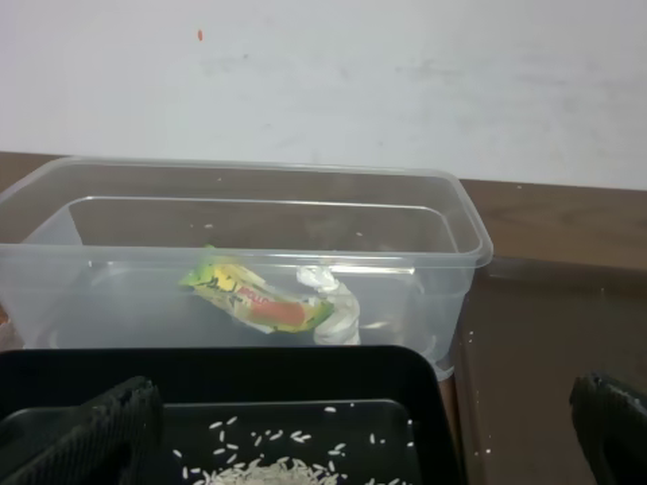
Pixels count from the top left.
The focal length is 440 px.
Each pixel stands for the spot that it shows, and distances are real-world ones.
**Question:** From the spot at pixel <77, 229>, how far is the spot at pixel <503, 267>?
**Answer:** 37.4 cm

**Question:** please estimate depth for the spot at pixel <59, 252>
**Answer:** 25.8 cm

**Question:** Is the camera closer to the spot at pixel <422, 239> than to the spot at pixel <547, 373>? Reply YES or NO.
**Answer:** NO

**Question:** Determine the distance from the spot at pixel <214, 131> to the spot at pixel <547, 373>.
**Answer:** 48.6 cm

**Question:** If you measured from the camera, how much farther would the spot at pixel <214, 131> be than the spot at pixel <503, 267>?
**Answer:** 19.3 cm

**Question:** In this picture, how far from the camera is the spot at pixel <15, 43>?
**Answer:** 56.4 cm

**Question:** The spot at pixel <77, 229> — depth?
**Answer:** 37.8 cm

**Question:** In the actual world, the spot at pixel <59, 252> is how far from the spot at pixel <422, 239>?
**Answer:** 26.3 cm

